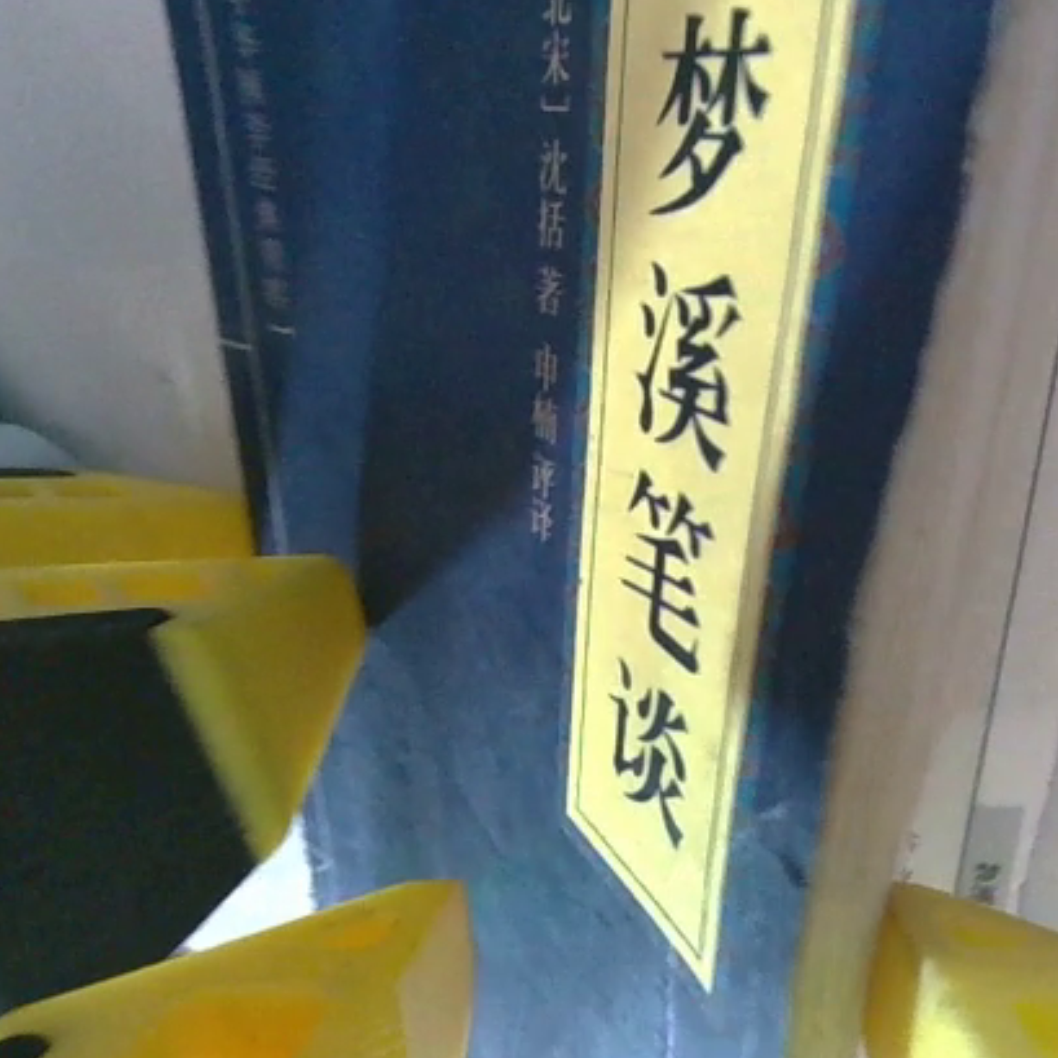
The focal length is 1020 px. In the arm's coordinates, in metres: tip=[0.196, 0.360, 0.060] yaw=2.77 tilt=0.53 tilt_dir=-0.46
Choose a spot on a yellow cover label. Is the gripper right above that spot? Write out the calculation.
Yellow cover label: at (725, 37)
Spot straight below the gripper: (699, 889)
Error right in the picture ≈ -0.001 m
Error up in the picture ≈ 0.075 m
Picture right, in the arm's axes = (cos(yaw), sin(yaw)) = (cos(2.77), sin(2.77)) = (-0.932, 0.363)
Picture up, in the arm's axes = (-sin(yaw), cos(yaw)) = (-0.363, -0.932)
Move = error right * picture right + error up * picture up = -0.001 * (-0.932, 0.363) + 0.075 * (-0.363, -0.932) = (-0.026, -0.070) m
Goal = tip + move = (0.196, 0.360) + (-0.026, -0.070) = (0.170, 0.290) m
Distance to move = sqrt((-0.026)^2 + (-0.070)^2) = 0.075 m
Lined up (within 0.02 m)? 0.075 >= 0.02, so no
